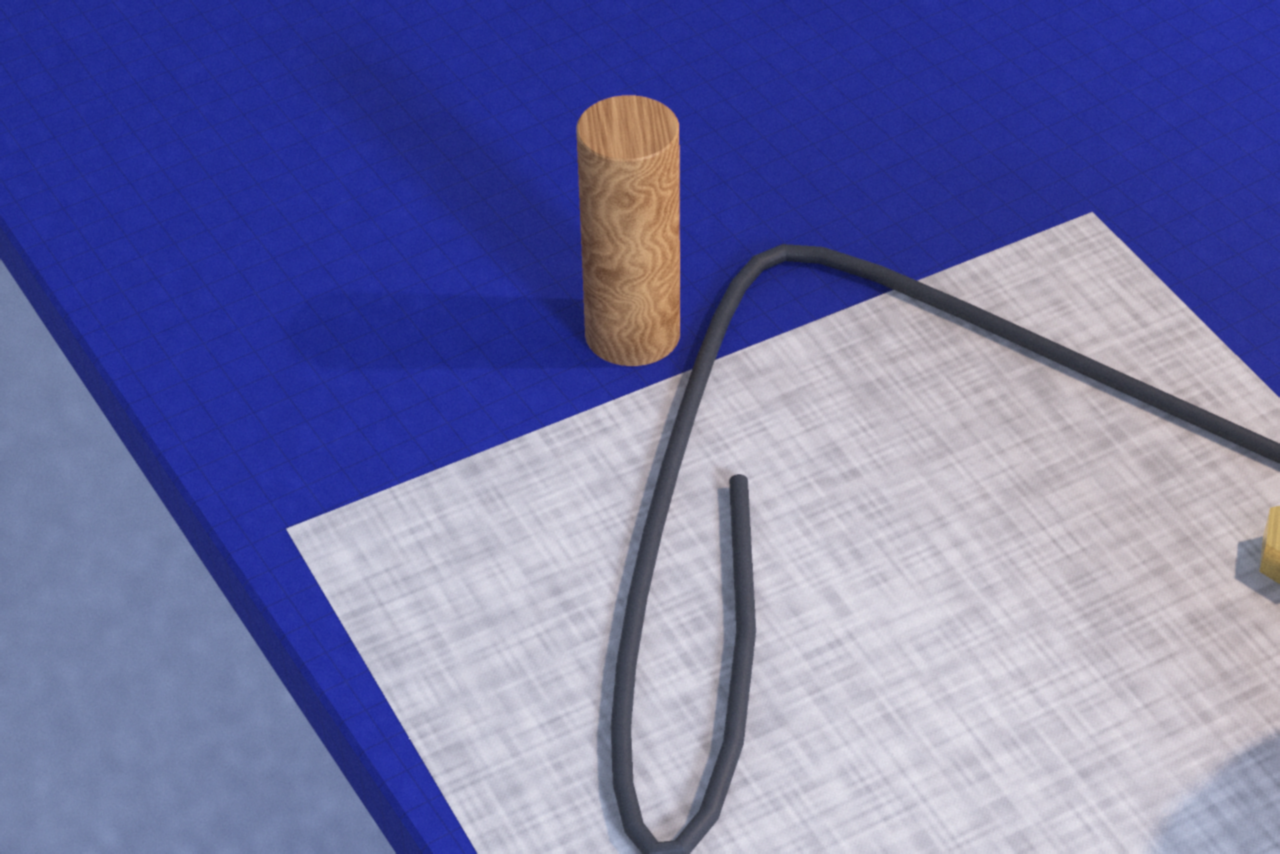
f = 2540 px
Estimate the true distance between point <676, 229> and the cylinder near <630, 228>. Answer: 2.0 cm
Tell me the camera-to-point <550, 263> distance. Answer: 88.2 cm
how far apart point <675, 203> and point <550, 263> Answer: 8.8 cm
